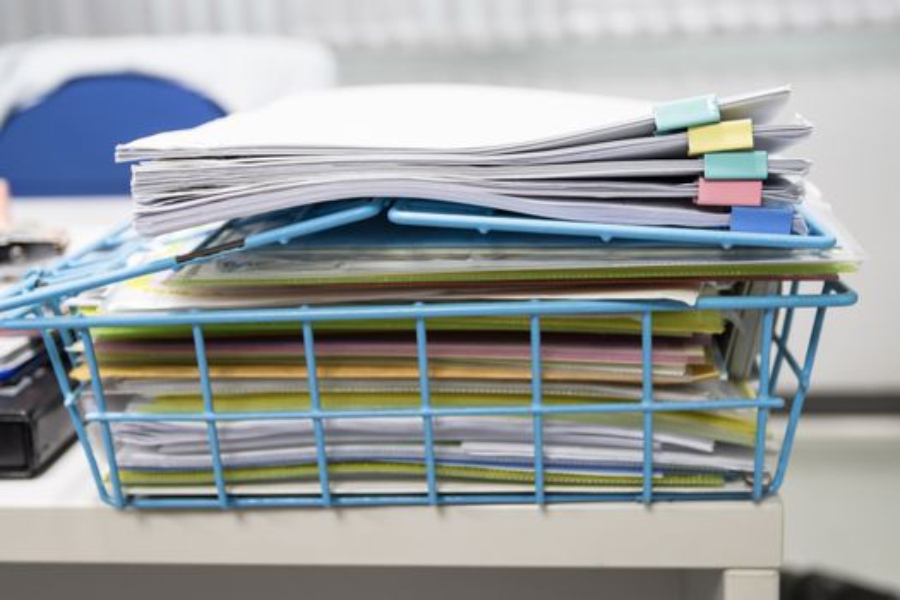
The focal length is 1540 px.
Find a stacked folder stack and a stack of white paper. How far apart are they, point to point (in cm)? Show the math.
Stacked folder stack: at (456, 251), depth ≈ 67.0 cm
Stack of white paper: at (451, 158), depth ≈ 64.7 cm
Gap in the image plane ≈ 3.8 cm
Depth gap = 67.0 - 64.7 = 2.3 cm
Total distance = sqrt(gap in the image plane^2 + depth gap^2) = sqrt(3.8^2 + 2.3^2) = 4.4 cm
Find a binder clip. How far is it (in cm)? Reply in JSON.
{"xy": [686, 114], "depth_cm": 64.2}
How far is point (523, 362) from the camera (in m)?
0.69
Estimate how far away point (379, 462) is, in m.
0.70
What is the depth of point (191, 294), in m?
0.68
